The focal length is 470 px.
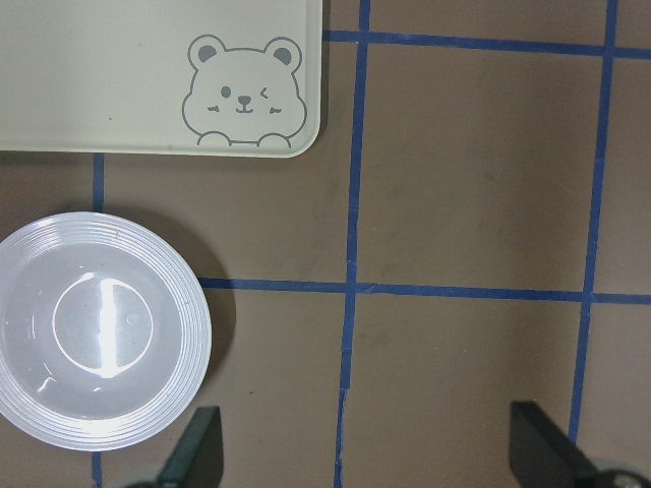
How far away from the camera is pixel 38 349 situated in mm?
450

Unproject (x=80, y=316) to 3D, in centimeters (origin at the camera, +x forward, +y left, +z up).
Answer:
(45.5, 23.8, -7.0)

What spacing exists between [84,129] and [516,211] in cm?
41.9

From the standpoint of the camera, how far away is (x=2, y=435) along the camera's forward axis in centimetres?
47.5

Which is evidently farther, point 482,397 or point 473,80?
point 482,397

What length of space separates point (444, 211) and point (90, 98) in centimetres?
35.1

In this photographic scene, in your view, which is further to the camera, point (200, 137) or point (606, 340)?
point (606, 340)

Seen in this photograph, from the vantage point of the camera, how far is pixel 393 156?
17.90 inches

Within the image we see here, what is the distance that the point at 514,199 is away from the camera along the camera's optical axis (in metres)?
0.46

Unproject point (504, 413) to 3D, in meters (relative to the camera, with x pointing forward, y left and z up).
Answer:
(0.486, -0.181, -0.174)

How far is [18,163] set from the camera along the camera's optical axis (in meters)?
0.45

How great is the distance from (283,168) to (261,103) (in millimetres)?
63

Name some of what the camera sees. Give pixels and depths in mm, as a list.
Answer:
- white round plate (97, 328): 458 mm

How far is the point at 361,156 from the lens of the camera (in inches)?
17.86

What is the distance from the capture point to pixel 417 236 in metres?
0.46

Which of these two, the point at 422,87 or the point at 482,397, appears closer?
the point at 422,87

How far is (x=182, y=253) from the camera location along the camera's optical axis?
45.9cm

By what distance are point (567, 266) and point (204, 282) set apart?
359mm
